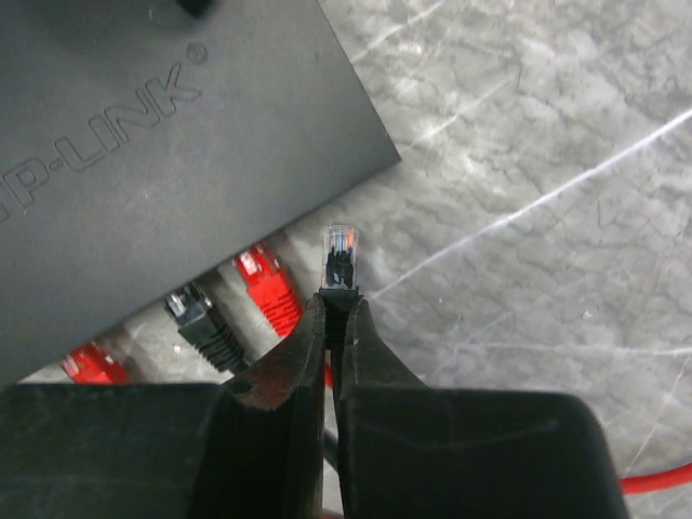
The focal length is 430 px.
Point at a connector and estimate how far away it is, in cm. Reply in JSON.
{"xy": [202, 327], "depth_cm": 14.4}
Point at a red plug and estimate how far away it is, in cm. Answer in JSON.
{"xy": [88, 364], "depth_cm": 14.5}
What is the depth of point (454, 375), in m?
0.165
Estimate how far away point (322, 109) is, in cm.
11.8
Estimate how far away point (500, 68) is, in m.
0.141
